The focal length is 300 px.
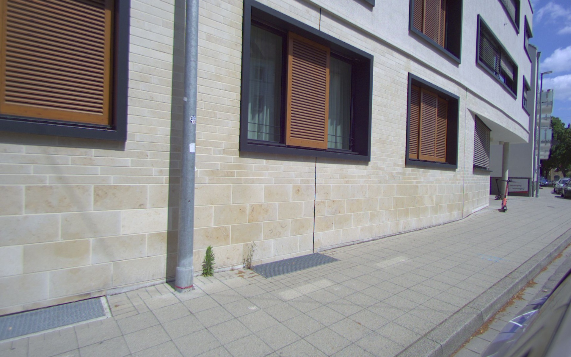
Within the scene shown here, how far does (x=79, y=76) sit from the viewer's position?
10.4ft

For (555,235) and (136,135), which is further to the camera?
(555,235)

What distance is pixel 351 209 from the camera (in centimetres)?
564

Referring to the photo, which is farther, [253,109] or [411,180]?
[411,180]

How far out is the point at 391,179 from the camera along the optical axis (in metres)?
6.45

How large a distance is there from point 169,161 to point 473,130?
1006cm

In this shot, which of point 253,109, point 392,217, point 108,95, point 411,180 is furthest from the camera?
point 411,180

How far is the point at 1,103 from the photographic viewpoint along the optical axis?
2.77 metres

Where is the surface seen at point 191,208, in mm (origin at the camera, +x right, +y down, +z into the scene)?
(-1007, 361, 3303)

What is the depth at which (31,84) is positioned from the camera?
2.96 m

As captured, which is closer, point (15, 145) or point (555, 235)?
point (15, 145)

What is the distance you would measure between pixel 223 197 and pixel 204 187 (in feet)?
0.94

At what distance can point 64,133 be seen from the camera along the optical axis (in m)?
2.87

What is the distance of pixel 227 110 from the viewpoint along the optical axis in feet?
13.1

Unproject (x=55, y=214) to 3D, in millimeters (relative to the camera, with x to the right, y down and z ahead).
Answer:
(-2211, 365, 2884)

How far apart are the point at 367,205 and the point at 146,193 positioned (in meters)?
4.18

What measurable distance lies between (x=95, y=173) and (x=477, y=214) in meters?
11.0

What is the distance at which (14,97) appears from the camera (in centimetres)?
287

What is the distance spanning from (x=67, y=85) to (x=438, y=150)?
28.2ft

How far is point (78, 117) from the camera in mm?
3177

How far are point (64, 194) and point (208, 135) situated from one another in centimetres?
166

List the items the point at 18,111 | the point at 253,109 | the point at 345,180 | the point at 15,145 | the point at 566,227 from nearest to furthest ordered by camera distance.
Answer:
1. the point at 15,145
2. the point at 18,111
3. the point at 253,109
4. the point at 345,180
5. the point at 566,227

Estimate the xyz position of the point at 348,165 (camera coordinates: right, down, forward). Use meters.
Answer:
(1.27, -0.18, 5.58)
